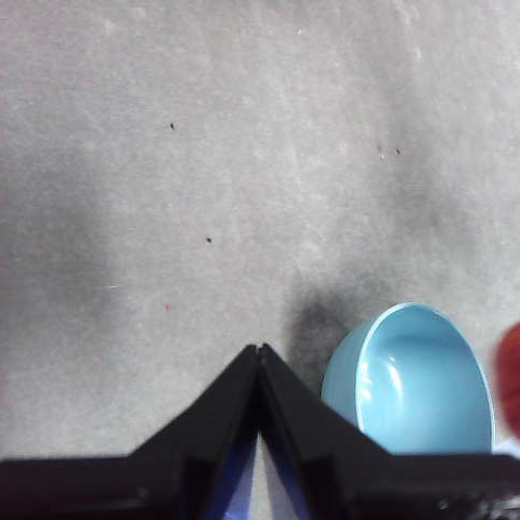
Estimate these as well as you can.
1. lateral offset of the blue bowl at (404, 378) from the gripper fingers (m)? No need to be exact. Reply in plain English.
Approximately 0.10 metres to the right.
2. Along the approach direction, how far is the blue bowl past the fingertips (m)? No need to be exact. Reply in plain English.
0.19 metres from the fingertips.
